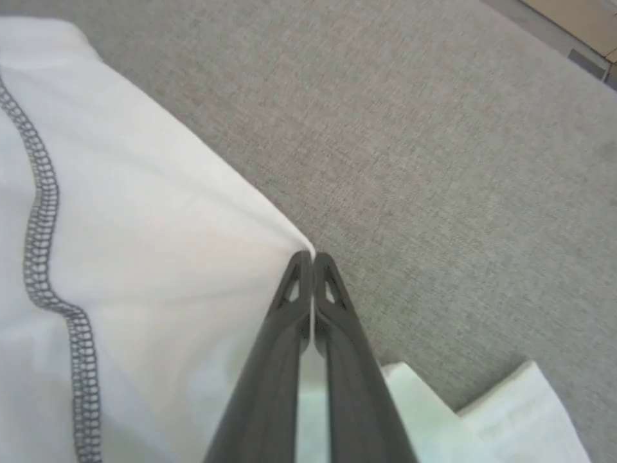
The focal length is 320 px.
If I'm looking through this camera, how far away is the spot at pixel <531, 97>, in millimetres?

134 millimetres

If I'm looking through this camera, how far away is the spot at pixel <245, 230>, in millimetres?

110 millimetres

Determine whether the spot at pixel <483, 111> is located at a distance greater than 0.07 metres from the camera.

Yes

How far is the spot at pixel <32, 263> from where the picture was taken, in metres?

0.10 metres

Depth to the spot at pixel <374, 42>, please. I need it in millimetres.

130 millimetres

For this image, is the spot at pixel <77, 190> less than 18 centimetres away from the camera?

Yes

